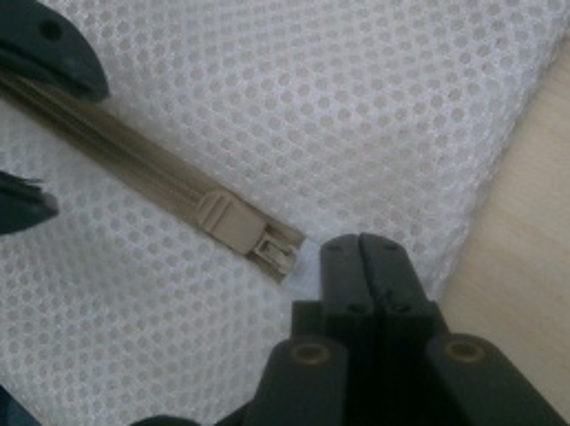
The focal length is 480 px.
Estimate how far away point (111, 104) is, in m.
0.122
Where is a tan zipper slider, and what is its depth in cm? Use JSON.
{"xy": [228, 219], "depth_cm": 11.2}
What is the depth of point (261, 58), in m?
0.114
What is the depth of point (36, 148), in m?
0.127
